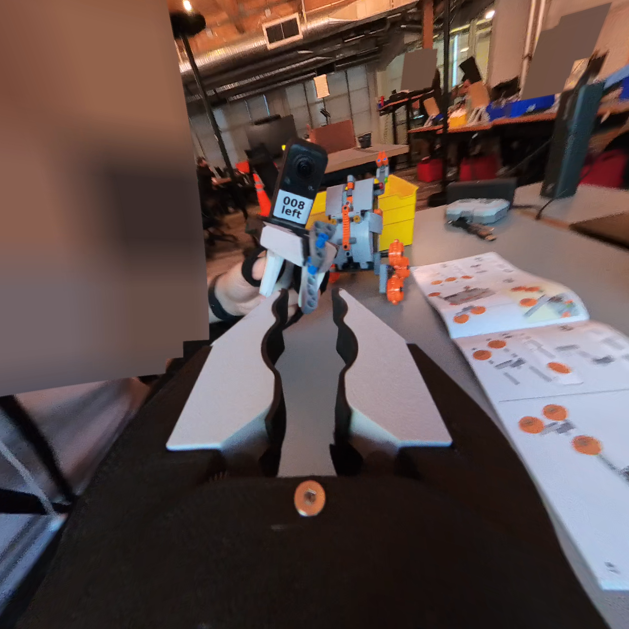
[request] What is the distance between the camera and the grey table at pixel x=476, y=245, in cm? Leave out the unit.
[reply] 44.4
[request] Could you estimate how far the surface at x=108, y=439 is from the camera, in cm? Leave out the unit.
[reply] 28.5
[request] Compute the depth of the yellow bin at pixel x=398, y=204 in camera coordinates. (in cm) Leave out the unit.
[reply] 46.1
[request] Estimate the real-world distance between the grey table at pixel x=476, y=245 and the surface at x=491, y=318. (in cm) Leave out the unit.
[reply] 22.6
